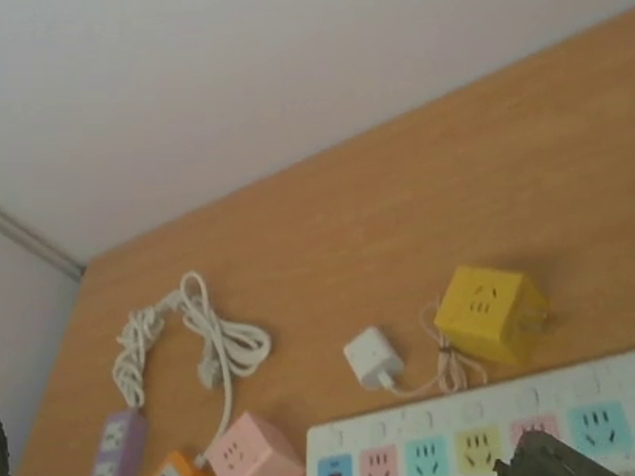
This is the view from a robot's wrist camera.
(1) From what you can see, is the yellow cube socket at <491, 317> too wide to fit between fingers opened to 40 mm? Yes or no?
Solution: Yes.
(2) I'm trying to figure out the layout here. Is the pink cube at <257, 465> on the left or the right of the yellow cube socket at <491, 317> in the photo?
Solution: Left.
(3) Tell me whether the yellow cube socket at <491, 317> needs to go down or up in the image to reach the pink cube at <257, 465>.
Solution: Down.
